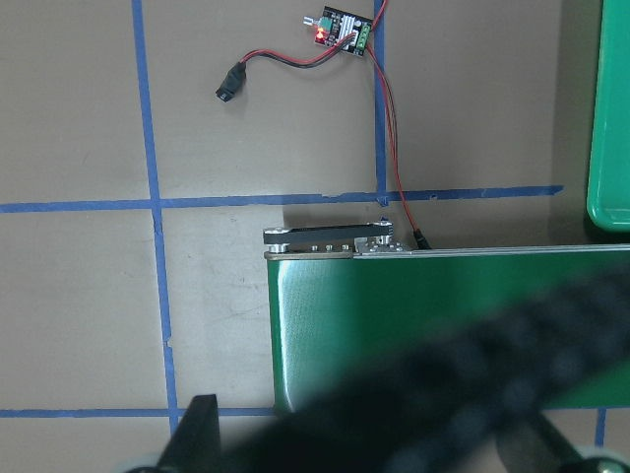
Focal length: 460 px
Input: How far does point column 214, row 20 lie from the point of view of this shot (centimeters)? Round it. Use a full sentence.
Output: Measured from the camera, point column 214, row 20 is 46 centimeters away.
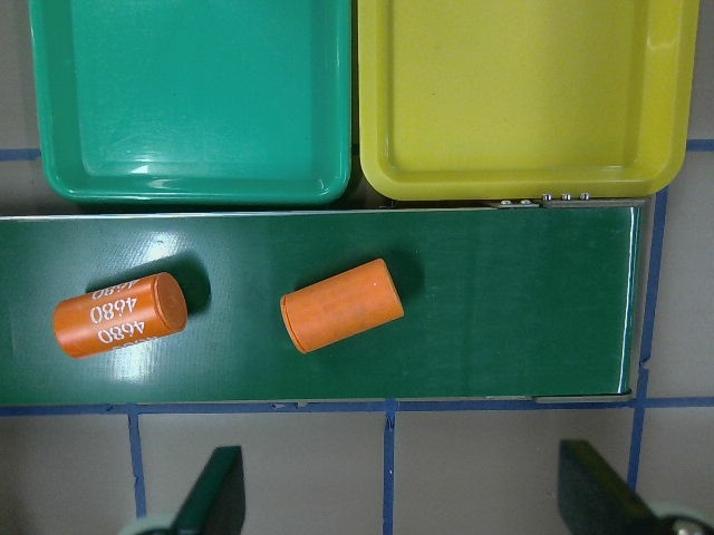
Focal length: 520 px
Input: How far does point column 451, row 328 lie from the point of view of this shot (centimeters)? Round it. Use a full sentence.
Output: Measured from the camera, point column 451, row 328 is 41 centimeters away.
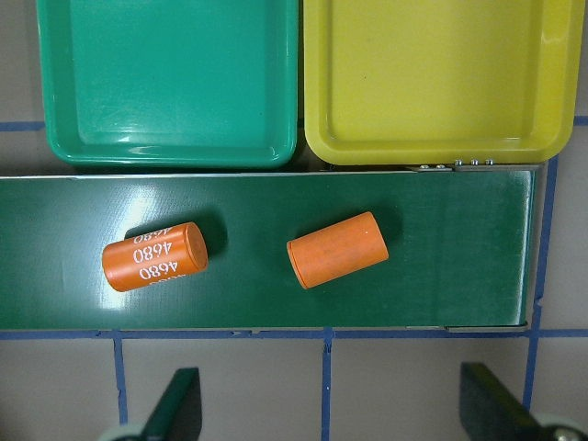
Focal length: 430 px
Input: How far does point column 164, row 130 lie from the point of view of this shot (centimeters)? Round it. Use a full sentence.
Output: Measured from the camera, point column 164, row 130 is 45 centimeters away.
